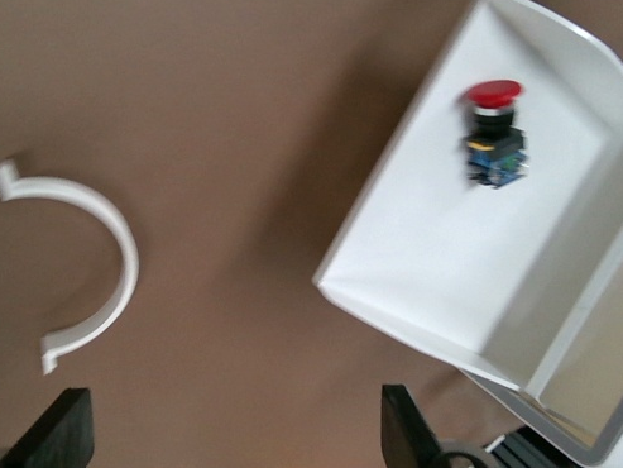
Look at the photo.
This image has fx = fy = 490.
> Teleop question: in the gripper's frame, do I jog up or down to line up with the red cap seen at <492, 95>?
You'd move up.
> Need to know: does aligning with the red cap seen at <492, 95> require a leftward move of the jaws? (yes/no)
no
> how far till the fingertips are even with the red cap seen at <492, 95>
21.5 centimetres ahead.
